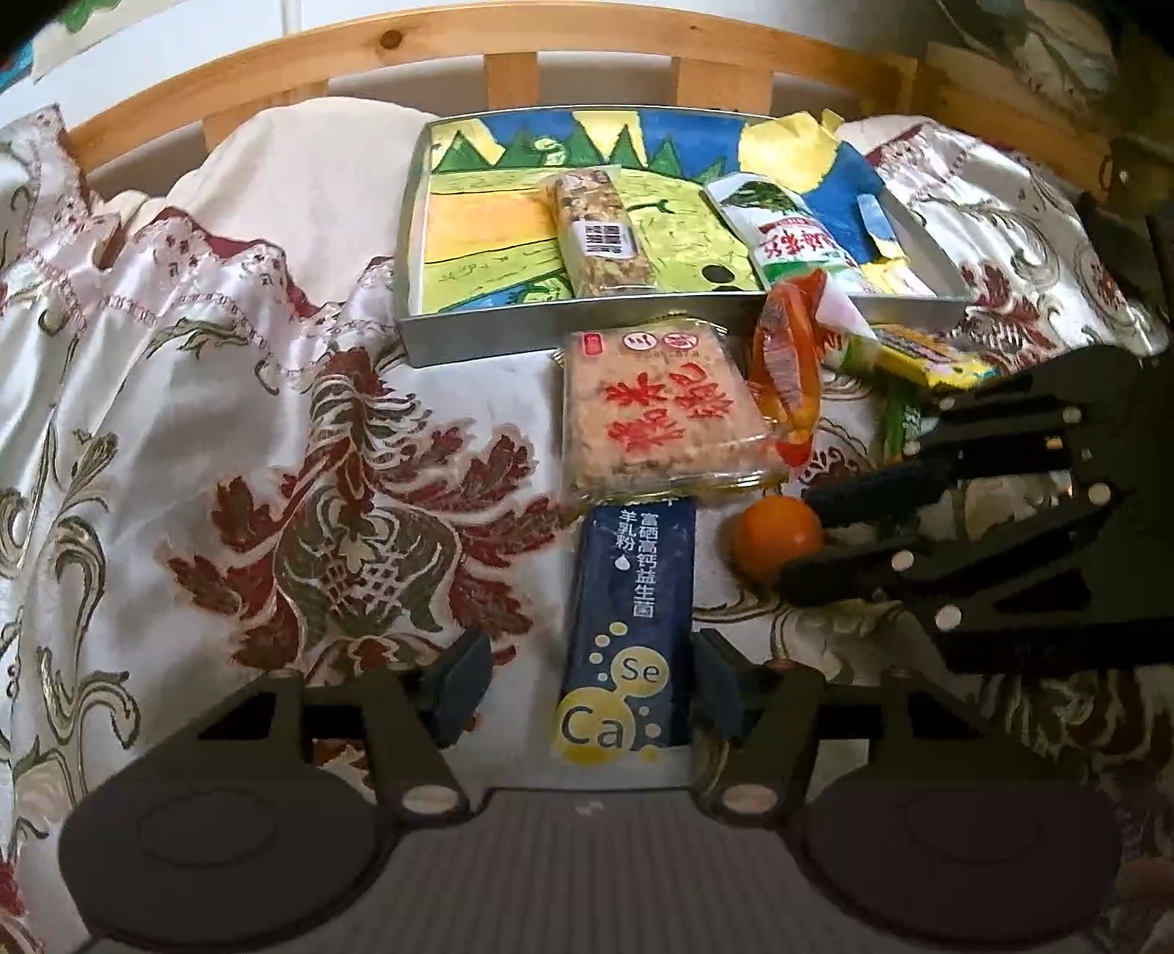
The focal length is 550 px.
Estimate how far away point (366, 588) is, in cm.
17.2
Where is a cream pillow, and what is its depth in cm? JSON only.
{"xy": [293, 169], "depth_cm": 29.4}
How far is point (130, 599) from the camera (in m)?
0.121
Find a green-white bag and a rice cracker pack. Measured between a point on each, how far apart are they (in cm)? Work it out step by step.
Green-white bag: at (793, 235), depth ≈ 29.9 cm
Rice cracker pack: at (660, 410), depth ≈ 20.8 cm
Offset across the image ≈ 17.1 cm
Depth offset = 29.9 - 20.8 = 9.1 cm
Total distance = sqrt(offset across the image^2 + depth offset^2) = sqrt(17.1^2 + 9.1^2) = 19.4 cm
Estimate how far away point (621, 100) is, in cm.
43.2
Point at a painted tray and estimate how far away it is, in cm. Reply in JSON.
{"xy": [469, 330], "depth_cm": 25.0}
